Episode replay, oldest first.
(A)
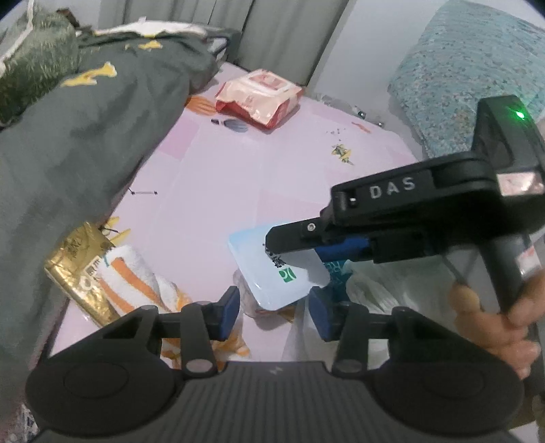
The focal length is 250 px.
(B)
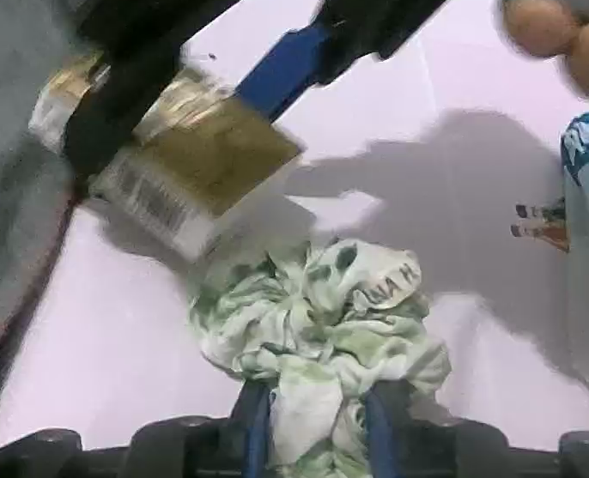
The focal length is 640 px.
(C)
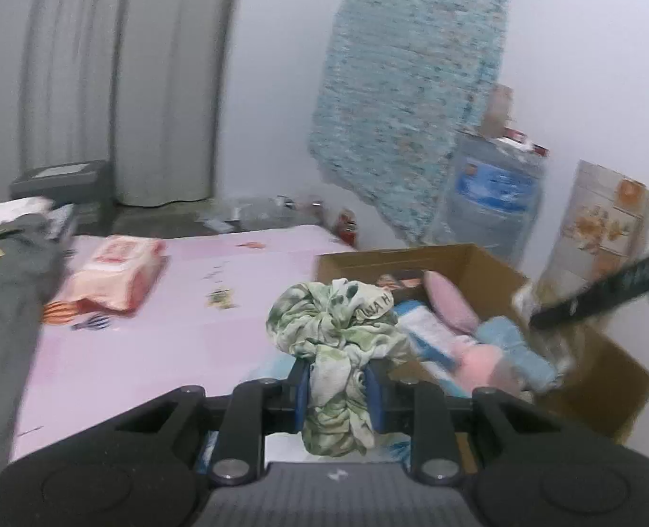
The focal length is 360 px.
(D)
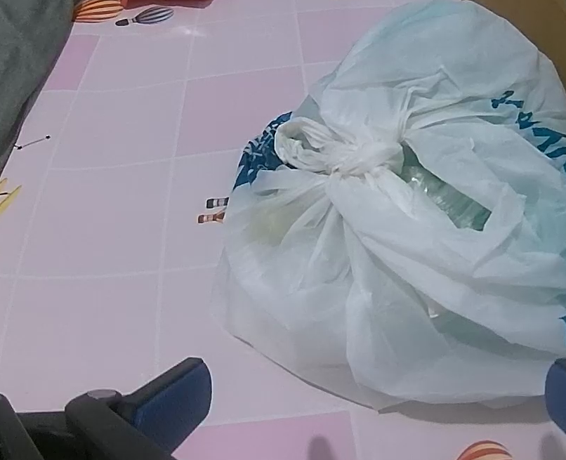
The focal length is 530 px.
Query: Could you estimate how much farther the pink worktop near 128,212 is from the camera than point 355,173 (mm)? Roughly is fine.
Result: 109 millimetres.
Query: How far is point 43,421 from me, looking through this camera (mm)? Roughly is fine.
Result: The camera is 89 millimetres from point 43,421.
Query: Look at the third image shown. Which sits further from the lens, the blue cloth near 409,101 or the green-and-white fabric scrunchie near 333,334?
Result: The more distant is the blue cloth.
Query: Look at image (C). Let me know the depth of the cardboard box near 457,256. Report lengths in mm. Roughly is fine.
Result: The camera is 561 millimetres from the cardboard box near 457,256.
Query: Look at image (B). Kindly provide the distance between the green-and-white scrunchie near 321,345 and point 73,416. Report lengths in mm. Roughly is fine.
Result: About 87 millimetres.
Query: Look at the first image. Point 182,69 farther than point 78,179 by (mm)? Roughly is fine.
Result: Something like 161 millimetres.
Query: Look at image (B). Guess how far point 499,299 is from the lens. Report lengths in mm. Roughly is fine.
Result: About 231 millimetres from the camera.
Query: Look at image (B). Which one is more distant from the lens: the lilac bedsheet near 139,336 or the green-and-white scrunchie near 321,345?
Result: The lilac bedsheet, by depth.
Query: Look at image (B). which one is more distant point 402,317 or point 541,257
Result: I think point 541,257.
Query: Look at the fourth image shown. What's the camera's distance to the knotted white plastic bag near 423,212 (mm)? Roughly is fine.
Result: It's about 213 millimetres away.
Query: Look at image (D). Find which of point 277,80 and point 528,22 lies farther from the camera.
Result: The more distant is point 277,80.
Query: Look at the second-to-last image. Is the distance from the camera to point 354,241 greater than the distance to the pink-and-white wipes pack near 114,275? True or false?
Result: true
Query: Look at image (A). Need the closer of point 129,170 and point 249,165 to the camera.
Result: Point 129,170 is closer to the camera.
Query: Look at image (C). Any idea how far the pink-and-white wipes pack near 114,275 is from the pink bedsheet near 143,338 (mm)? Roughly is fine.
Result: Close to 119 millimetres.
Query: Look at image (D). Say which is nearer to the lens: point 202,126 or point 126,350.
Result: It's point 126,350.
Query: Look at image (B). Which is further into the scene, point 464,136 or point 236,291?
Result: That would be point 464,136.
